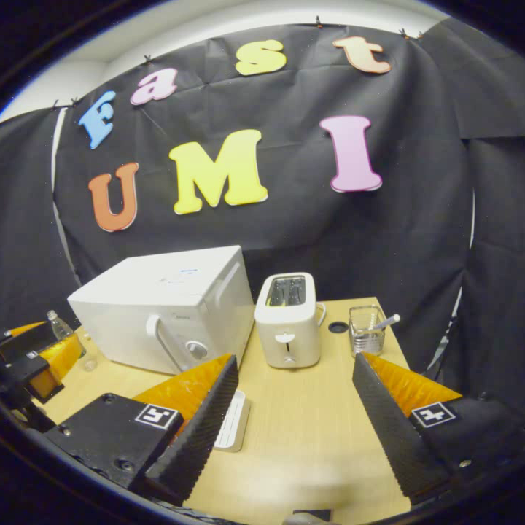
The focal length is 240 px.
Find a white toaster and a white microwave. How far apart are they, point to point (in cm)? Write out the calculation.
White toaster: at (285, 308), depth: about 45.5 cm
White microwave: at (165, 307), depth: about 35.4 cm
Gap across the image: about 20.3 cm
Depth gap = 45.5 - 35.4 = 10.1 cm
Distance = sqrt(gap across the image^2 + depth gap^2) = sqrt(20.3^2 + 10.1^2) = 22.7 cm
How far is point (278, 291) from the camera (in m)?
0.531
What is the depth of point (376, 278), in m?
0.778
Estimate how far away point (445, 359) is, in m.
0.794
